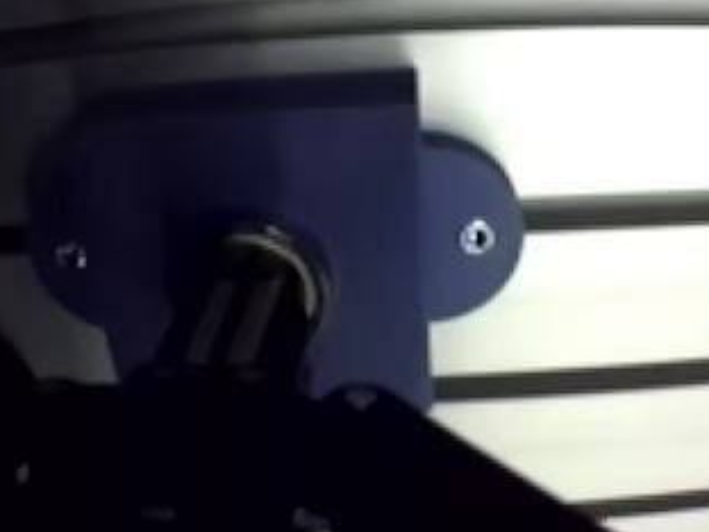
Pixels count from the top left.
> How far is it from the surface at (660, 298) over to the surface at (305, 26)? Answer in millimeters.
Approximately 111 millimetres
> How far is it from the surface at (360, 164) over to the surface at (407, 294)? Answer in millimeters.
Approximately 30 millimetres
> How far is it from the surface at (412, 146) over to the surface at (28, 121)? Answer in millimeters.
Approximately 96 millimetres
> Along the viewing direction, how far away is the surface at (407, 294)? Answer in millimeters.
Approximately 184 millimetres
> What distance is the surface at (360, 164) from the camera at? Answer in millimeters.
Approximately 172 millimetres
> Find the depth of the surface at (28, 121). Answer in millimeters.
Approximately 199 millimetres
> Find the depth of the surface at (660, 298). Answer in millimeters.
Approximately 213 millimetres
